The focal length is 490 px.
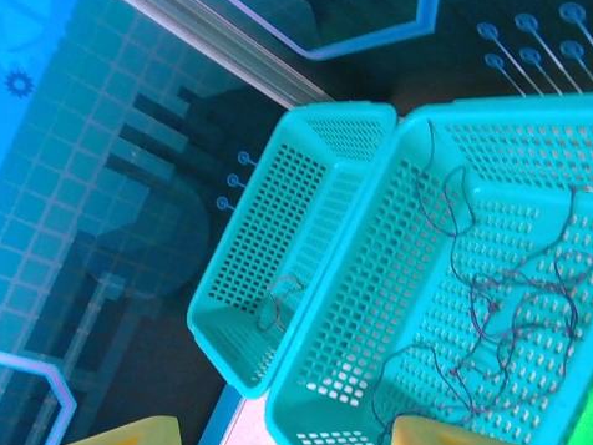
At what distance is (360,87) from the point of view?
0.657 meters

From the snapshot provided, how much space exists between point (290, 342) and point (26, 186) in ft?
1.240

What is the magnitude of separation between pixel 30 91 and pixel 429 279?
50.6 cm

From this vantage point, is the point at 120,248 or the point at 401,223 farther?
the point at 120,248

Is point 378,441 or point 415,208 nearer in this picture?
point 378,441

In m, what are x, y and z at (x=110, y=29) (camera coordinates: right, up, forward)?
(-0.230, 0.237, 0.607)

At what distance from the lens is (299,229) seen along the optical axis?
29.33 inches

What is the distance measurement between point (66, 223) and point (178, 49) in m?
0.271

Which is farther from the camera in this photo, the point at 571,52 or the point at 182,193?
the point at 182,193

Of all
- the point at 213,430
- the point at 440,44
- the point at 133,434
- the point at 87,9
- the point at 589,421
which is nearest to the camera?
the point at 133,434

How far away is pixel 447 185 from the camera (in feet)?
1.680

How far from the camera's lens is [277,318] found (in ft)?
2.288

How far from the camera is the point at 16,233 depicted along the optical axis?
58.9cm

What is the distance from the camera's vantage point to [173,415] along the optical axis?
729mm

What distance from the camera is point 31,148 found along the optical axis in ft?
1.919

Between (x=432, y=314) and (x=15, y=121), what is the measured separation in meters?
0.524

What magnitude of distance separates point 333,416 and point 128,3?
1.787 ft

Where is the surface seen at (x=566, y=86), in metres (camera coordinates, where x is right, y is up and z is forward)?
(0.240, 0.121, 0.451)

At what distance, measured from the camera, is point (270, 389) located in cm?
48.2

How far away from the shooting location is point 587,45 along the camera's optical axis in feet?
1.287

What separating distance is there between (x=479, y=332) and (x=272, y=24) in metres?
0.420

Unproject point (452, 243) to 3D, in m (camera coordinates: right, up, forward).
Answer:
(0.162, -0.023, 0.513)

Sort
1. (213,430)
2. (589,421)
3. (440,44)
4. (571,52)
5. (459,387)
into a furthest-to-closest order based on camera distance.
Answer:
(213,430), (440,44), (459,387), (571,52), (589,421)
